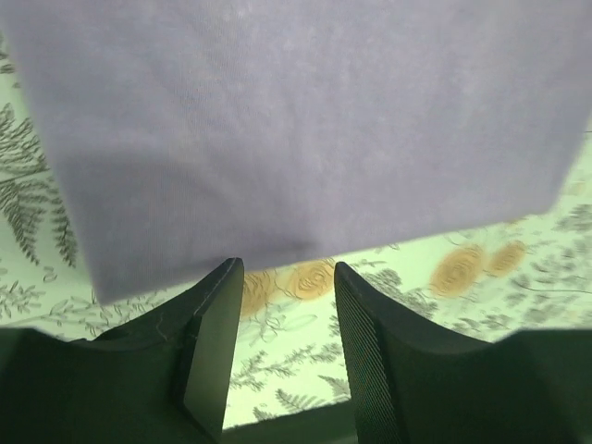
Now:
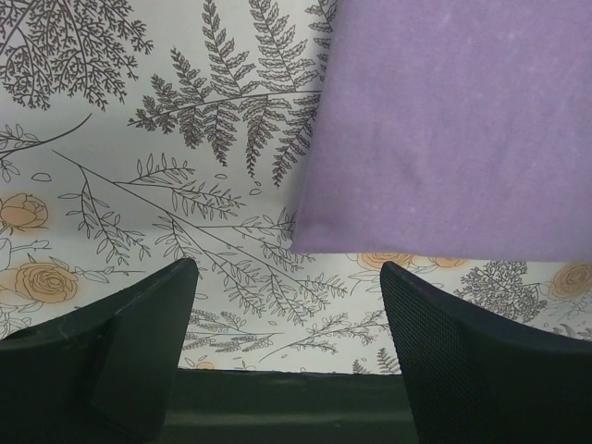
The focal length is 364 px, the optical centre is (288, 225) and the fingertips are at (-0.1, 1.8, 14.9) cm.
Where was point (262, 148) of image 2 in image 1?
[35, 233]
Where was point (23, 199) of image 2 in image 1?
out of view
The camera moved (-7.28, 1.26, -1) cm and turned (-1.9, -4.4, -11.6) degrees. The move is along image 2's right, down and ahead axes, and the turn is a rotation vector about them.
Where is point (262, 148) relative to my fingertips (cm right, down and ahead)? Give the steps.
Match in image 1: (35, 233)
Lens distortion: small
Without the rotation = (35, 233) rotated by (1.9, 4.4, 11.6) degrees = (78, 175)
Shift in x = 78 - 262 = -184 px
Pixels from centre = 78 - 288 = -210 px
Depth = (focal length * move right - pixels from centre * move ahead) / shift = (364 * (-7.28) - (-210) * (-1)) / (-184) = (-2649.92 - 210) / (-184) = -2859.92 / (-184) = 15.5 cm
Right of the camera = (x - centre x) * depth / focal length = (262 - 288) * 15.5 / 364 = -1.1 cm
Down from the camera = (y - centre y) * depth / focal length = (148 - 225) * 15.5 / 364 = -3.3 cm
Offset = (right, down, depth) - fingertips = (-1.1, -3.3, 15.5) - (-0.1, 1.8, 14.9) = (-1.0, -5.1, 0.6) cm
Would the fingertips close on that exact spot? no
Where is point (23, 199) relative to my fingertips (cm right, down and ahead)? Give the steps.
Match in image 1: out of view, so can't triangulate
Depth ~ 14.9 cm
Right of the camera ~ -11.0 cm
Down from the camera ~ -1.1 cm
Offset = (right, down, depth) - fingertips = (-11.0, -1.1, 14.9) - (-0.1, 1.8, 14.9) = (-10.9, -2.9, 0.0) cm
Would the fingertips close on that exact spot? no
